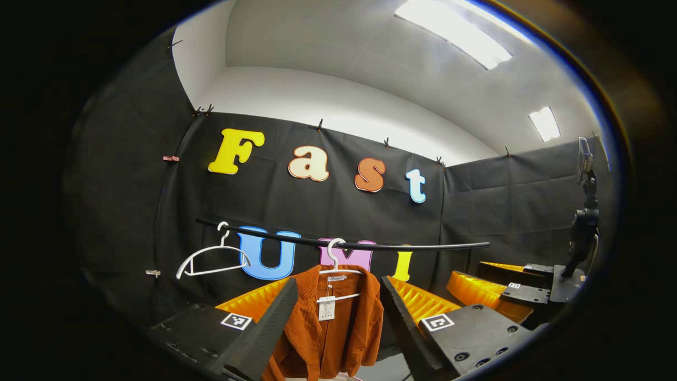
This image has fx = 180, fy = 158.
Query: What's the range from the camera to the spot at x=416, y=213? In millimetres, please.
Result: 1088 millimetres
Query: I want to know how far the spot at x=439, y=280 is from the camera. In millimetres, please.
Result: 957 millimetres
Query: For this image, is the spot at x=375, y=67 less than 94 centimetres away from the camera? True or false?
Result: false
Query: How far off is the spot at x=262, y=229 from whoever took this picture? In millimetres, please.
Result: 818 millimetres
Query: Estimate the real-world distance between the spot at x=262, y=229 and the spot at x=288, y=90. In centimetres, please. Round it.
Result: 168 centimetres
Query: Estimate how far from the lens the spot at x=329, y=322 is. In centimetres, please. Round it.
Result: 37 centimetres
